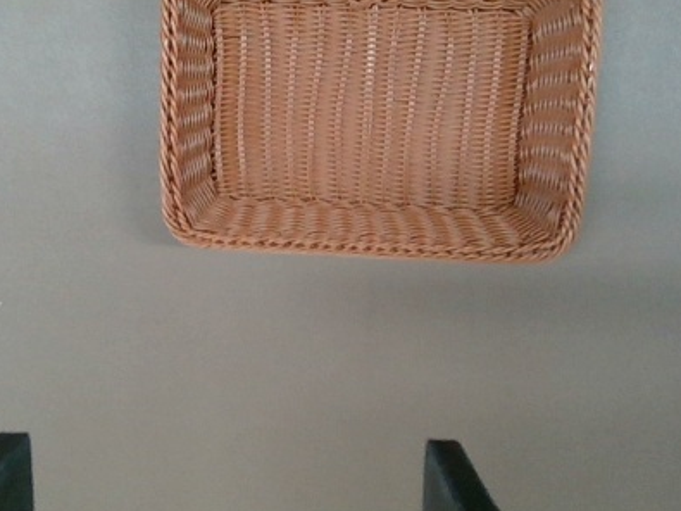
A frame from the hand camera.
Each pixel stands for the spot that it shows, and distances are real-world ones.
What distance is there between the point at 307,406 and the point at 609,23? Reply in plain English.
Straight-line distance, the point at 307,406 to the point at 609,23: 43.9 centimeters.
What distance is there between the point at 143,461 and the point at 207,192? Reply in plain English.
Straight-line distance, the point at 143,461 to the point at 207,192: 27.7 centimeters.
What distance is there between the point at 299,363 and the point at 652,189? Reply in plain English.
Straight-line distance, the point at 299,363 to the point at 652,189: 35.9 centimeters.
